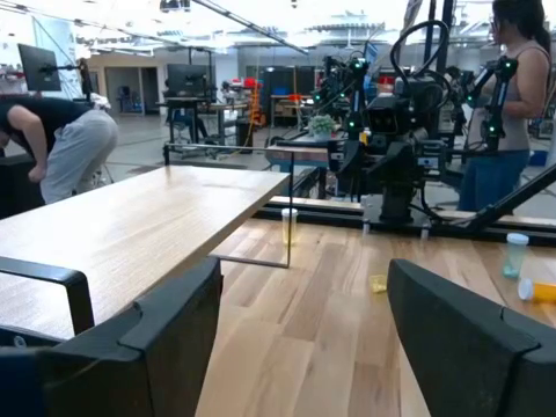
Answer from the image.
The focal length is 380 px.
The estimated depth of the spot at pixel (131, 59) from the camera is four hundred forty-five centimetres.
Looking through the camera, the spot at pixel (363, 301) is about forty-eight centimetres away.
Of the spot at pixel (459, 359) and the spot at pixel (185, 19), the one nearer the lens is the spot at pixel (459, 359).
Between the spot at pixel (194, 238) and the spot at pixel (263, 39), the more distant from the lens is the spot at pixel (263, 39).
The estimated depth of the spot at pixel (78, 51) from the camera is four hundred twenty-eight centimetres.
